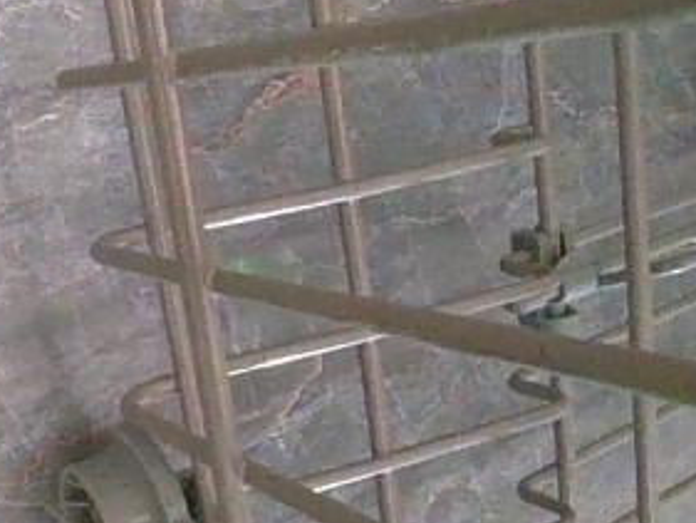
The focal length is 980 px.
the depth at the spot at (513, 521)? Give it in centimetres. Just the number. 29.9
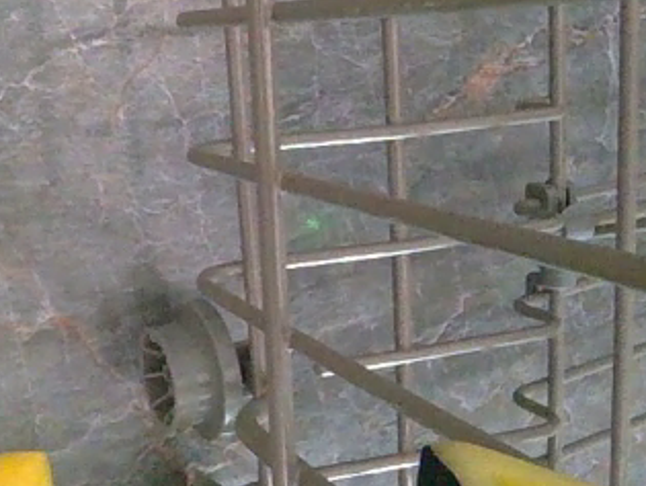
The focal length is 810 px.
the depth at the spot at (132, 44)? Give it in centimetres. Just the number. 20.1
